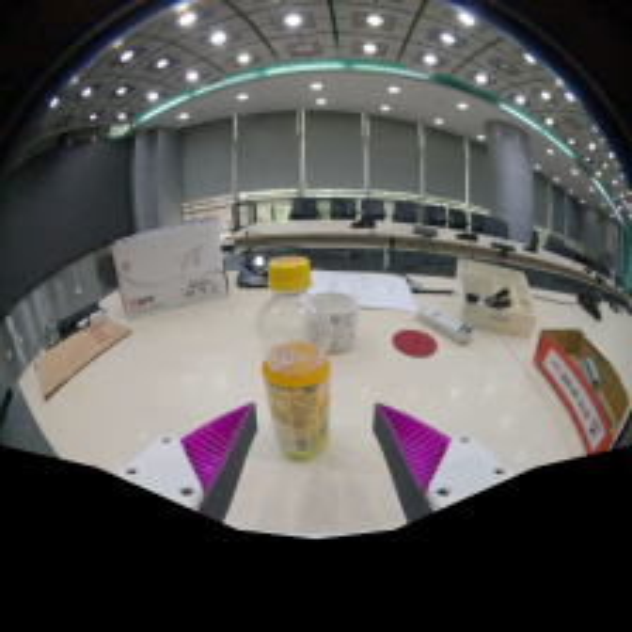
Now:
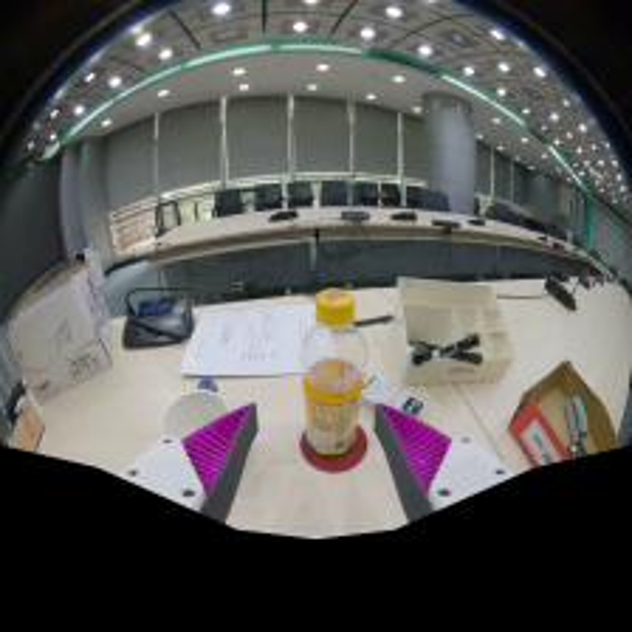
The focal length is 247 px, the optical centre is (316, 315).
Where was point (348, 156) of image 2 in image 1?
[419, 178]
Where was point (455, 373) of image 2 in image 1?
[495, 321]
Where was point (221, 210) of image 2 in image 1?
[299, 215]
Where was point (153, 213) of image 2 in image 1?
[230, 209]
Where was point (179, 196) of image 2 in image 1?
[256, 197]
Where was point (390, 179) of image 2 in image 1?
[458, 204]
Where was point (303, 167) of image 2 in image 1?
[376, 185]
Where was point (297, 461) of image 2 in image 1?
[390, 348]
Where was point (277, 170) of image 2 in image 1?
[353, 185]
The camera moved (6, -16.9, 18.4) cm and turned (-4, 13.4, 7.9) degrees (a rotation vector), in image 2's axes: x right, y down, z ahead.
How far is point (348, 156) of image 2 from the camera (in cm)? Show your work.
Match in image 1: (419, 178)
Lens distortion: too large to triangulate
Depth by eye ~ 460.9 cm
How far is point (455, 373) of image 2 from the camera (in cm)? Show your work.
Match in image 1: (495, 321)
Lens distortion: too large to triangulate
Depth by eye ~ 35.6 cm
